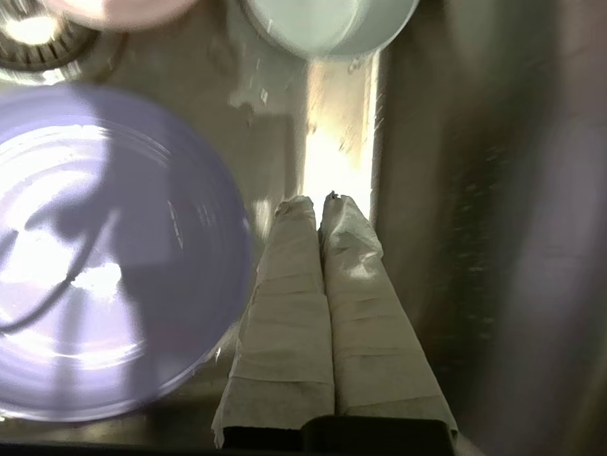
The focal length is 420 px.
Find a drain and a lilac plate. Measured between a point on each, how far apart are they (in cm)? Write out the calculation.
Drain: pixel (21, 37), depth ≈ 24.8 cm
Lilac plate: pixel (62, 237), depth ≈ 26.8 cm
Offset in the image plane ≈ 12.0 cm
Depth offset = 26.8 - 24.8 = 2.0 cm
Straight-line distance = sqrt(offset in the image plane^2 + depth offset^2) = sqrt(12.0^2 + 2.0^2) = 12.2 cm
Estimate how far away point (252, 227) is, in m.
0.30
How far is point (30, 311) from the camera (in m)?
0.27
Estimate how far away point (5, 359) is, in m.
0.26
